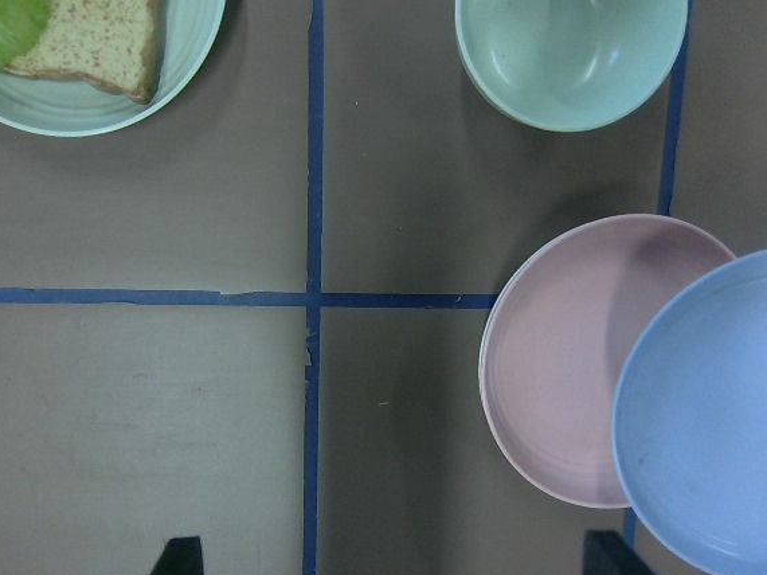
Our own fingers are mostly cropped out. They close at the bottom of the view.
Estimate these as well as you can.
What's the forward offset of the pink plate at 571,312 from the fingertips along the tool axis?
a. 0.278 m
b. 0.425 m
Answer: a
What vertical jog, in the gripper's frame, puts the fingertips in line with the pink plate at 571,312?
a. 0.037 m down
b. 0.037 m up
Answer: b
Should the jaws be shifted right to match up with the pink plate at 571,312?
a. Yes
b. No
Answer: a
